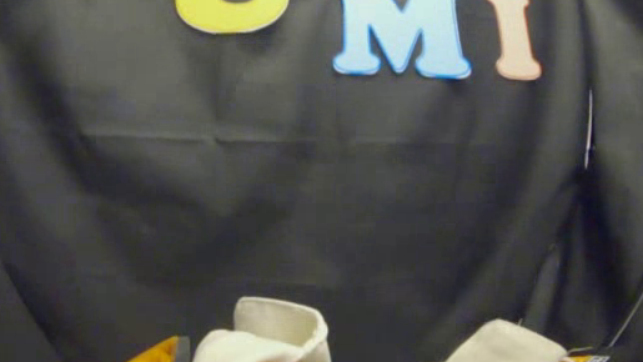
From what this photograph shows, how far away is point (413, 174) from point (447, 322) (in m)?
0.466

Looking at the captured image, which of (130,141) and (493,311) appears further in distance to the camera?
(493,311)

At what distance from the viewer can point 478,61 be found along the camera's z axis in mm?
909

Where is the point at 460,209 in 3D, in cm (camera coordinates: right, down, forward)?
(33.8, 8.1, 92.3)

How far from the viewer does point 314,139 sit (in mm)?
848

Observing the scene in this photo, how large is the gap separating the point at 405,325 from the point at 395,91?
632 millimetres

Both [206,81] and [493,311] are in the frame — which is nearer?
[206,81]

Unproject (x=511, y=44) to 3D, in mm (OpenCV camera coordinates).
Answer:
(529, -370, 917)

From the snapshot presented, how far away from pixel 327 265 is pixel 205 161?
14.75 inches

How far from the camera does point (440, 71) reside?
2.920 ft

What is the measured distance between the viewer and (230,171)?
0.819m

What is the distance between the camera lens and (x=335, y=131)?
0.855 m

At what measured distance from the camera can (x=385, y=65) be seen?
2.887 ft

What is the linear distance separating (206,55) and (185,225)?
420 mm

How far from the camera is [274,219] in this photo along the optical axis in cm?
84.8

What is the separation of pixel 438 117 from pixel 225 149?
1.614 ft

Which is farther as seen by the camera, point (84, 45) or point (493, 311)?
point (493, 311)

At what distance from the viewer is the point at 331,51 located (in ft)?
2.758

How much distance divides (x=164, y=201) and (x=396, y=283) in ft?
1.891

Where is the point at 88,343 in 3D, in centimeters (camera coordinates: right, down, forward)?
(-54.8, 49.9, 81.7)

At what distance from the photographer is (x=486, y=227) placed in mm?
944
